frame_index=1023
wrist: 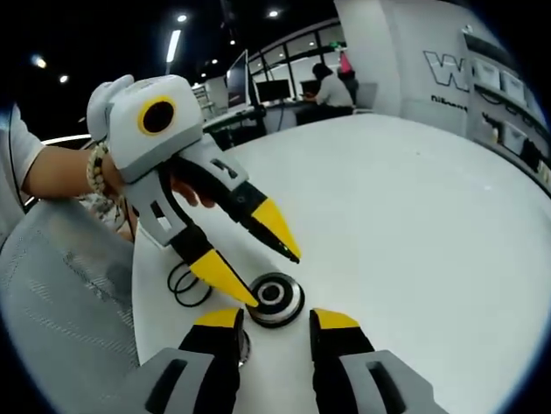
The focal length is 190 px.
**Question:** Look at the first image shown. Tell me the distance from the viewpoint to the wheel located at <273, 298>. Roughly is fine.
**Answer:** approx. 12 centimetres

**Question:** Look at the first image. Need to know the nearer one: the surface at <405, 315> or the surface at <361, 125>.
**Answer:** the surface at <405, 315>

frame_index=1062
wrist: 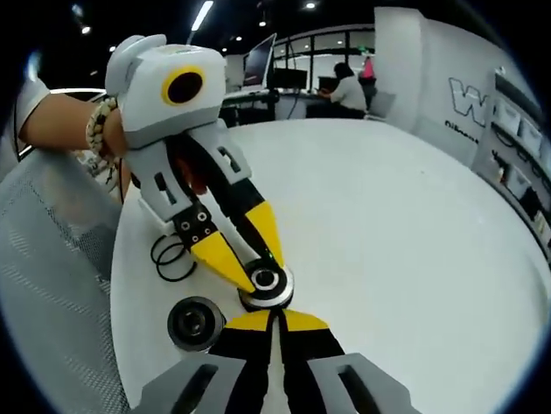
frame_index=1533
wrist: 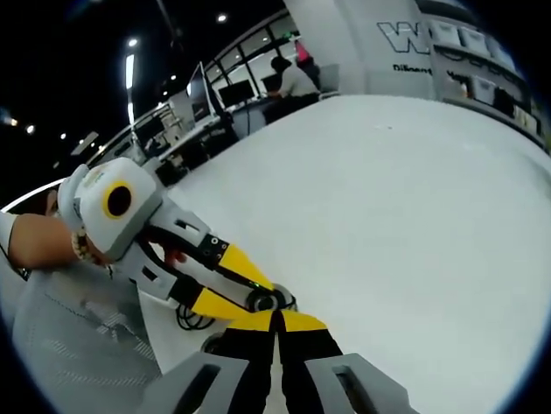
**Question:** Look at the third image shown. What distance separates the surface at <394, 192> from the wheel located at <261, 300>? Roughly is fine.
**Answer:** approx. 20 centimetres

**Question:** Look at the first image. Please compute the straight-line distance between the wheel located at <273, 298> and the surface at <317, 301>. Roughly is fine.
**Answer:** approx. 4 centimetres

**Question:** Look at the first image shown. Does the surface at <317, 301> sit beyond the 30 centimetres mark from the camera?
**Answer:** no

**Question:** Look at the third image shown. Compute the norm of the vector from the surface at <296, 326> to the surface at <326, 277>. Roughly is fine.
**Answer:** approx. 8 centimetres

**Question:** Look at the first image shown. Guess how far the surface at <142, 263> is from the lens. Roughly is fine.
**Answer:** approx. 20 centimetres

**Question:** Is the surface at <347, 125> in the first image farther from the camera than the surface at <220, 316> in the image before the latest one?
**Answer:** yes

